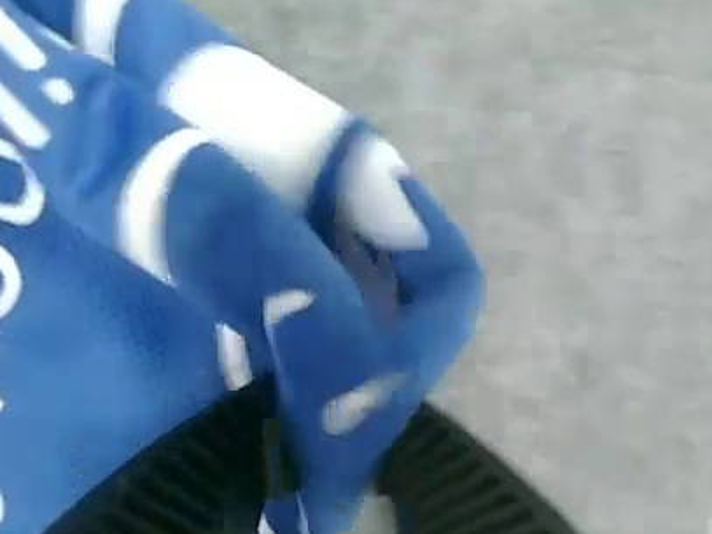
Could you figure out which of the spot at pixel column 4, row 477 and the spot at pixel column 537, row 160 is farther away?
The spot at pixel column 537, row 160.
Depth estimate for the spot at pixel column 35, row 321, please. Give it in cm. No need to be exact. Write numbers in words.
Fourteen centimetres.
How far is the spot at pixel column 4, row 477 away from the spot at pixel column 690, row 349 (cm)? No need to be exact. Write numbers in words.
Twenty-two centimetres.
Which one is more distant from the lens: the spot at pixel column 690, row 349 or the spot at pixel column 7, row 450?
The spot at pixel column 690, row 349.
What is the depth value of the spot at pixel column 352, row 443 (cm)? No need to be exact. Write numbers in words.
Twelve centimetres.
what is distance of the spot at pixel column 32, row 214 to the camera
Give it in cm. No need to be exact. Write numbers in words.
Thirteen centimetres.
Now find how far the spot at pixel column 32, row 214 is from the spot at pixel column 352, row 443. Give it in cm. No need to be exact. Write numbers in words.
Six centimetres.
